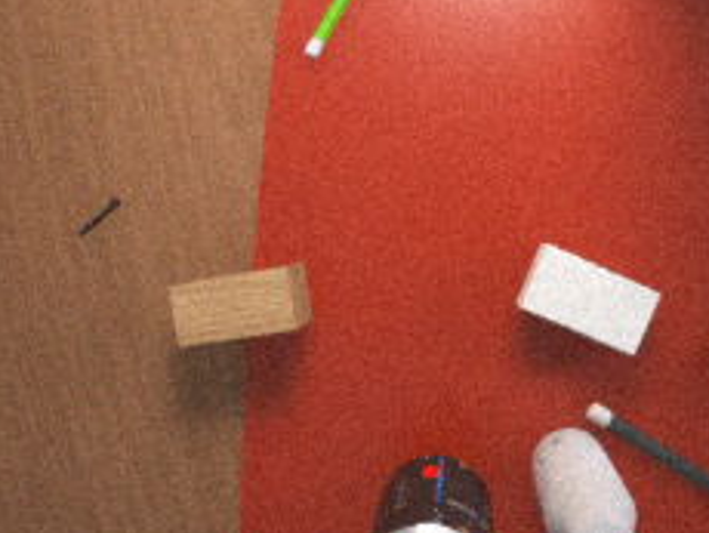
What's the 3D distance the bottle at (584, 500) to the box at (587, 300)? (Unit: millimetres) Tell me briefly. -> Around 114 mm.
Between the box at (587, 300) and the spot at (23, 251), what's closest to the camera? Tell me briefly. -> The box at (587, 300), I think.
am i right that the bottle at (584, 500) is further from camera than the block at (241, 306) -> No
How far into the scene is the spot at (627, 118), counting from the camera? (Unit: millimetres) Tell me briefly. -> About 441 mm from the camera.
